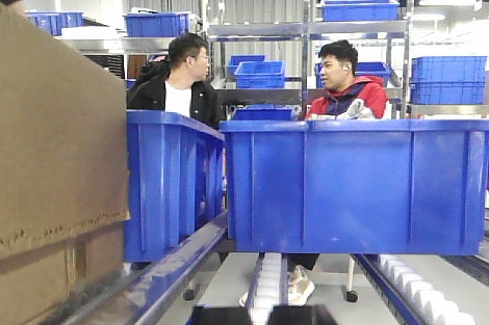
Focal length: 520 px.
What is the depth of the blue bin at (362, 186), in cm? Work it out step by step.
Real span ≈ 32.6 cm
Endpoints: (228, 186), (485, 186)
Span in pixels = 485 - 228 = 257 px
Depth = focal length × real span / span in pixels = 520 × 32.6 / 257 = 66.0 cm
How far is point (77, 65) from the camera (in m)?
0.436
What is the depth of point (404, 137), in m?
0.651
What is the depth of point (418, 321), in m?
0.442
